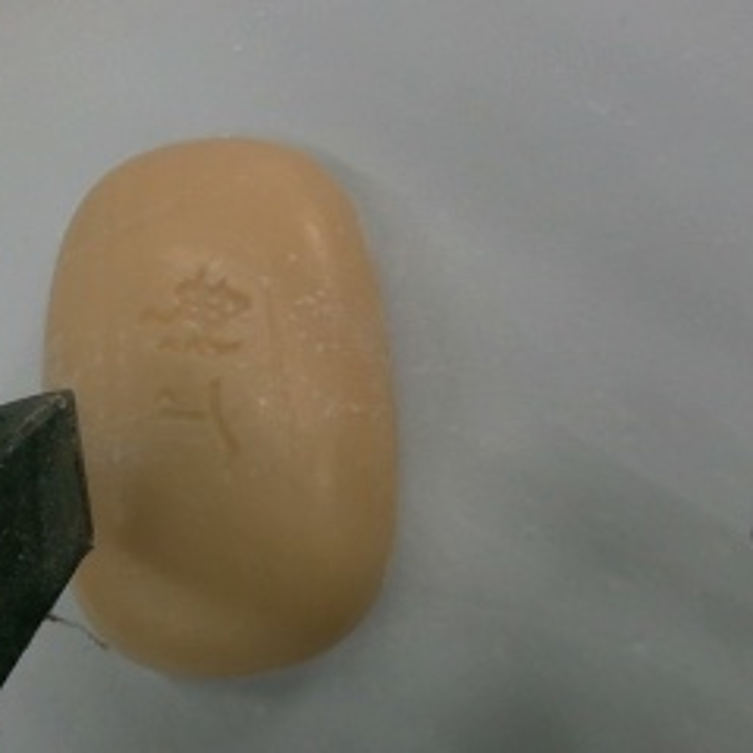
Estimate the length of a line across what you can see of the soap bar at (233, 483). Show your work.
Actual size ~ 8.5 cm
Endpoints: (184, 146), (261, 670)
Apparent size = sqrt((261 - 184)**2 + (670 - 146)**2) = 530 px
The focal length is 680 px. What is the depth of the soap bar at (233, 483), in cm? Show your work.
Depth = focal length * actual size / apparent size = 680 * 8.5 / 530 = 10.9 cm
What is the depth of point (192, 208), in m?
0.11
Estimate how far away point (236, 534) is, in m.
0.10
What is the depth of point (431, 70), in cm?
13.6
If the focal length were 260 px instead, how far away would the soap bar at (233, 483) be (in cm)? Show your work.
Depth = focal length * actual size / apparent size = 260 * 8.5 / 530 = 4.2 cm
